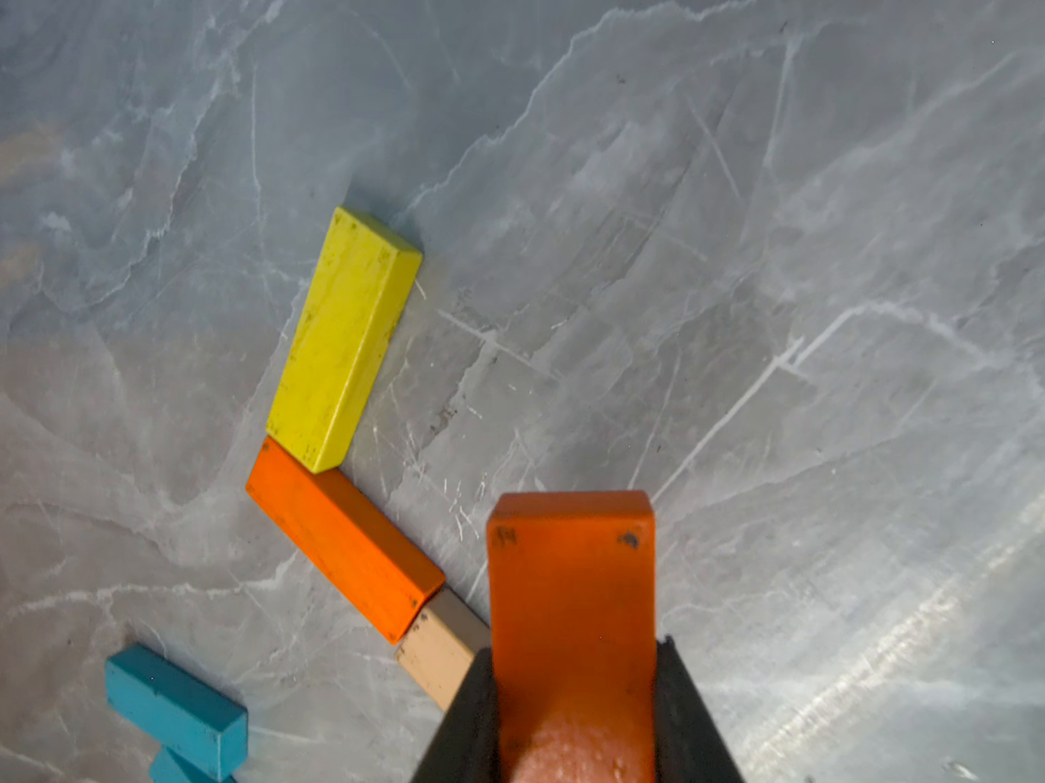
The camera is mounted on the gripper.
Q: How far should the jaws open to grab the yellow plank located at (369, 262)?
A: Something like 32 mm.
